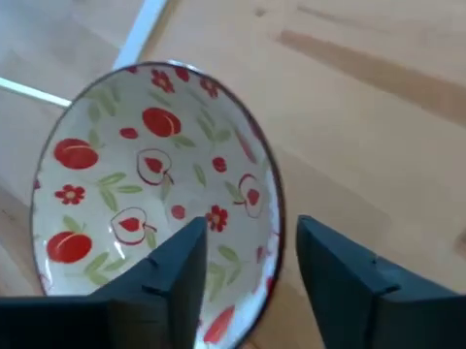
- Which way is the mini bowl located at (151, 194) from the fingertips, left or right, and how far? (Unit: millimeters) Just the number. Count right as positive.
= -51
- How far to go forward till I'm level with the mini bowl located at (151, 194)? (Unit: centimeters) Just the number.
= 6.3
